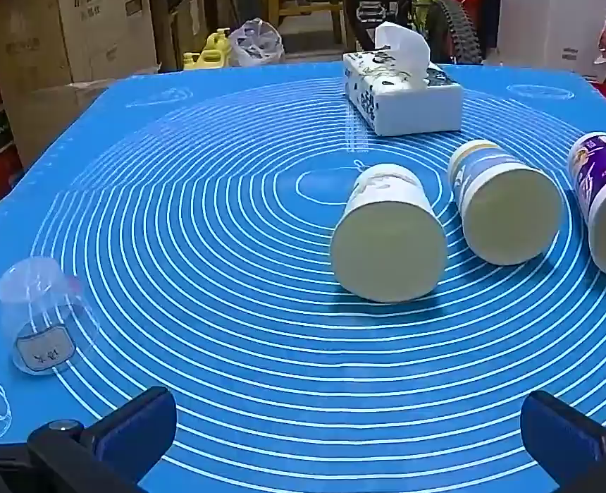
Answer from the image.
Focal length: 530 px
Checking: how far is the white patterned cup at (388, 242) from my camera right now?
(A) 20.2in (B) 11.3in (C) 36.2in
B
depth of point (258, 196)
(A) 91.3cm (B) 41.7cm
B
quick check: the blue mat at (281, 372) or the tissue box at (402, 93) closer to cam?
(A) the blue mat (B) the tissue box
A
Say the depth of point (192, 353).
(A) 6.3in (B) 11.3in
B
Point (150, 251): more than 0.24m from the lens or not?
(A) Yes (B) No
A
